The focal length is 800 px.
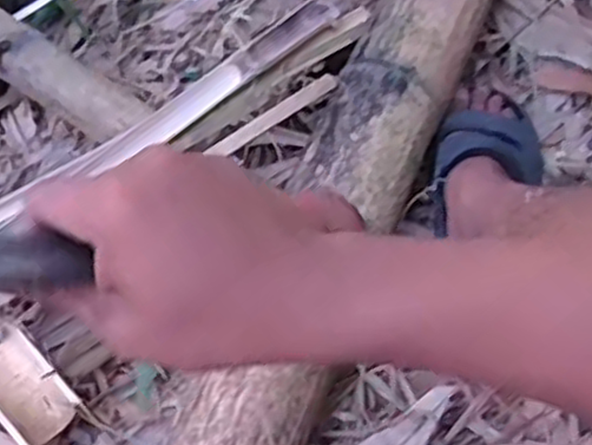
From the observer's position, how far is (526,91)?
2.935 ft

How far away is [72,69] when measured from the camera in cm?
89.4

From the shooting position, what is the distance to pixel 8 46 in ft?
2.857

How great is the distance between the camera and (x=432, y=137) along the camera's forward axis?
2.601ft

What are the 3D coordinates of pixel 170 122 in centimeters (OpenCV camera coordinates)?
(-13.1, -10.4, 84.7)

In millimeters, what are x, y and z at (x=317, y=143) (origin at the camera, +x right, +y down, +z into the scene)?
(22, -76, 776)

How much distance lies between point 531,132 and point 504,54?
0.123 m

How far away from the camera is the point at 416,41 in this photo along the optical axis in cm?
79.7

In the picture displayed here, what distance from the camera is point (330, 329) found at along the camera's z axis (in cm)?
29.9

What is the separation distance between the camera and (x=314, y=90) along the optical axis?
813 mm

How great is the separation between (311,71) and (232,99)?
3.58 inches

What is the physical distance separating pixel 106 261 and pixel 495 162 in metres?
0.524

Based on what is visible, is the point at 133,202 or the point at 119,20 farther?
the point at 119,20

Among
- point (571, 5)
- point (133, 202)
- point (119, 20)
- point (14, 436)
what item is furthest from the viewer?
point (119, 20)

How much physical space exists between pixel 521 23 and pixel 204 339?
2.333 feet

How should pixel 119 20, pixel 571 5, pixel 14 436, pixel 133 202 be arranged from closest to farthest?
pixel 133 202 < pixel 14 436 < pixel 571 5 < pixel 119 20

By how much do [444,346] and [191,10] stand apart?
0.795 meters

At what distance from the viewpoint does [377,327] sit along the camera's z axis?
297 millimetres

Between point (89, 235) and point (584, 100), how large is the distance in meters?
0.670

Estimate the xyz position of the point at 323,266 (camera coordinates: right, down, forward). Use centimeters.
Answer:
(1.1, 1.7, 30.0)

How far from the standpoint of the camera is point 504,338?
0.290 metres

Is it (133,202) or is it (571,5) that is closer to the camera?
(133,202)
